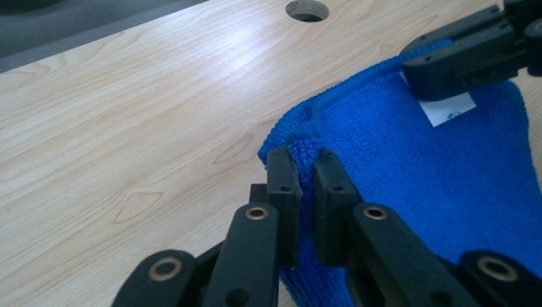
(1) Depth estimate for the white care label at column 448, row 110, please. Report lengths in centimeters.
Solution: 13.0 centimeters from the camera.
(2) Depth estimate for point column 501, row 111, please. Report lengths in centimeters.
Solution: 14.4 centimeters from the camera.
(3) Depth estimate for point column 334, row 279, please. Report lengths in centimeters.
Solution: 8.4 centimeters from the camera.
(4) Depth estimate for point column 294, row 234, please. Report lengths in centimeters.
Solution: 7.7 centimeters from the camera.
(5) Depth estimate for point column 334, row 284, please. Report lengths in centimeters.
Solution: 8.3 centimeters from the camera.
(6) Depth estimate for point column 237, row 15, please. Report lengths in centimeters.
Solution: 29.8 centimeters from the camera.
